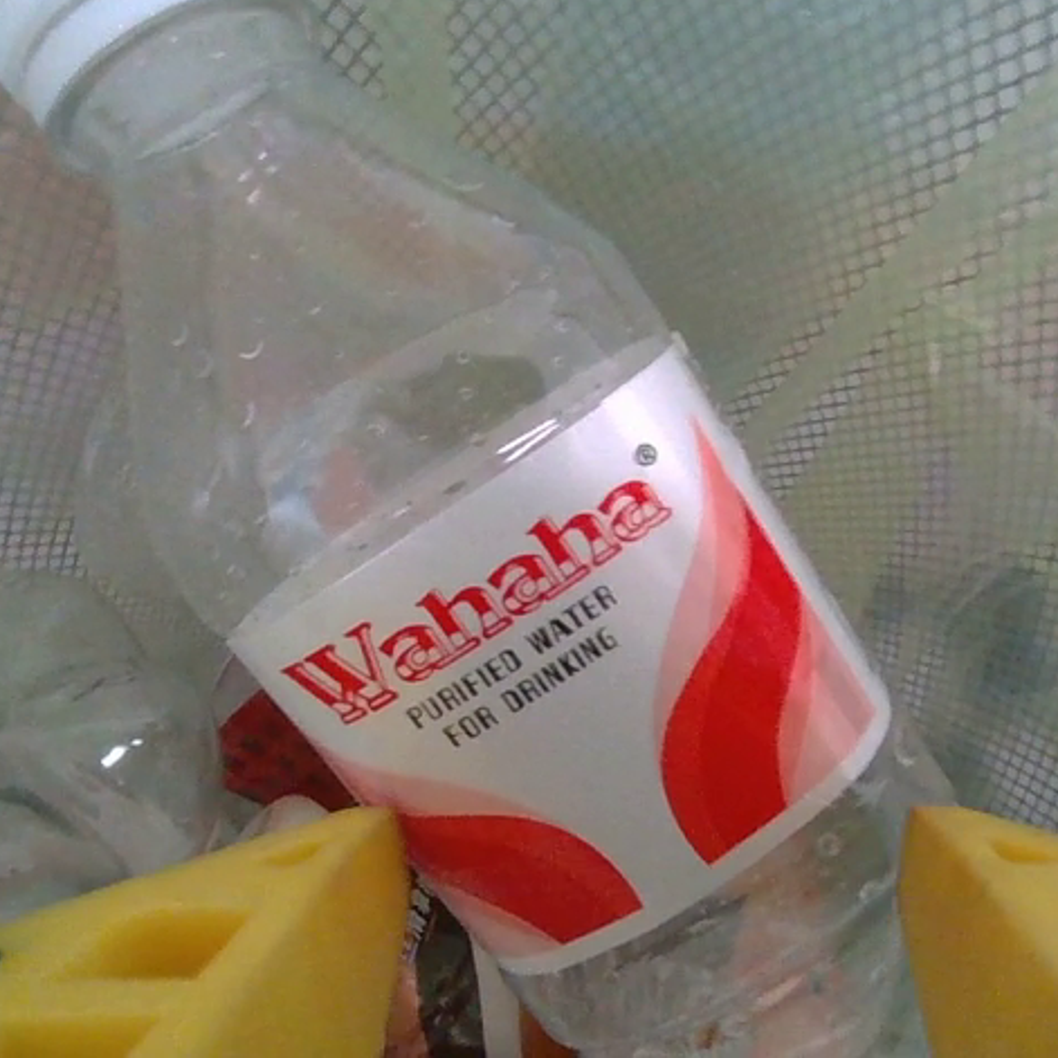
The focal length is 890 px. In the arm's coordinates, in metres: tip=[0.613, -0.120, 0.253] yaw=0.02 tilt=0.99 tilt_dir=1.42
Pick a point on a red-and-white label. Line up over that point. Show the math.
Red-and-white label: pixel (600, 686)
Where the gripper would land: (652, 855)
Offset right in the picture ≈ -0.009 m
Offset up in the picture ≈ 0.012 m
Picture right, in the arm's axes = (cos(yaw), sin(yaw)) = (cos(0.02), sin(0.02)) = (1.000, 0.020)
Picture up, in the arm's axes = (-sin(yaw), cos(yaw)) = (-0.020, 1.000)
Move = offset right × picture right + offset up × picture up = -0.009 × (1.000, 0.020) + 0.012 × (-0.020, 1.000) = (-0.009, 0.012) m
Goal = tip + move = (0.613, -0.120) + (-0.009, 0.012) = (0.604, -0.108) m
Length of the move = √((-0.009)² + 0.012²) = 0.015 m
Lined up to begin with (within 0.02 m)? 0.015 < 0.02, so yes
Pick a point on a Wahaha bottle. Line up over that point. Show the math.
Wahaha bottle: pixel (445, 484)
Where the gripper would land: (652, 855)
Offset right in the picture ≈ -0.025 m
Offset up in the picture ≈ 0.028 m
Picture right, in the arm's axes = (cos(yaw), sin(yaw)) = (cos(0.02), sin(0.02)) = (1.000, 0.020)
Picture up, in the arm's axes = (-sin(yaw), cos(yaw)) = (-0.020, 1.000)
Move = offset right × picture right + offset up × picture up = -0.025 × (1.000, 0.020) + 0.028 × (-0.020, 1.000) = (-0.026, 0.028) m
Goal = tip + move = (0.613, -0.120) + (-0.026, 0.028) = (0.587, -0.092) m
Length of the move = √((-0.026)² + 0.028²) = 0.038 m
Lined up to begin with (within 0.02 m)? 0.038 ≥ 0.02, so no
